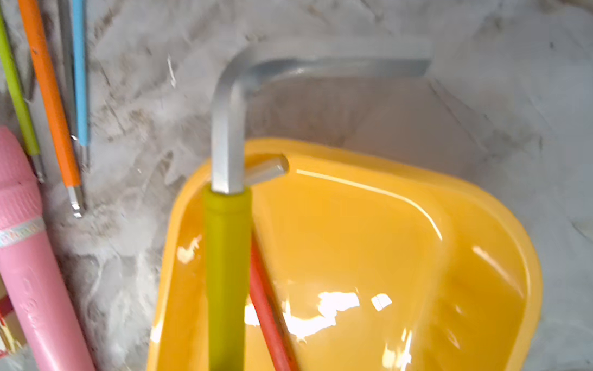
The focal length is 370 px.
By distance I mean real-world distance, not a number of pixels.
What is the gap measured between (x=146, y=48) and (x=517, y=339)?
240mm

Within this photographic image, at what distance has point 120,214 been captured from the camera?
237 mm

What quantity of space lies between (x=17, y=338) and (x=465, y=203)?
0.982 ft

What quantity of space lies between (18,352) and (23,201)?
13.4 cm

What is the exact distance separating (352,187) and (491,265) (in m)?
0.077

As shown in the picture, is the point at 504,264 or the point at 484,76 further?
the point at 484,76

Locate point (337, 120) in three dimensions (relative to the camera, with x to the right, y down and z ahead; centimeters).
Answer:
(2.2, -3.6, 22.7)

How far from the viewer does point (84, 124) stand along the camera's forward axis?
223 millimetres

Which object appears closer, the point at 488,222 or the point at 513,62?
the point at 488,222

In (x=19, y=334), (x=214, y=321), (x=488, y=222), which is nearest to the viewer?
(x=214, y=321)

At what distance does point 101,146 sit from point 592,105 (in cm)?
28.6

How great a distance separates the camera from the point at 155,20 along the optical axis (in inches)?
8.60

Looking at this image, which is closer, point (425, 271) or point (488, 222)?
point (488, 222)

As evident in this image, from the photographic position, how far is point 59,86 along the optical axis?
224 mm

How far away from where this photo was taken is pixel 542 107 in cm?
22.7

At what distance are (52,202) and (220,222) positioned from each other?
0.758ft

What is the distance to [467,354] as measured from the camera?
0.207 m

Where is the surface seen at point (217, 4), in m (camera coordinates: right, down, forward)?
(-0.049, -0.102, 0.217)

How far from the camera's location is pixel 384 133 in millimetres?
228

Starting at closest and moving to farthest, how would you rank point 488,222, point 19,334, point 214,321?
point 214,321 → point 488,222 → point 19,334

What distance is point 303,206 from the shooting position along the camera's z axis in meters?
0.232

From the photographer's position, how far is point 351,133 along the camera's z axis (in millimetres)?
228

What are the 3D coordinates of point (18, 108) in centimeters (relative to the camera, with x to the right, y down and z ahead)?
(-18.9, -4.9, 21.9)
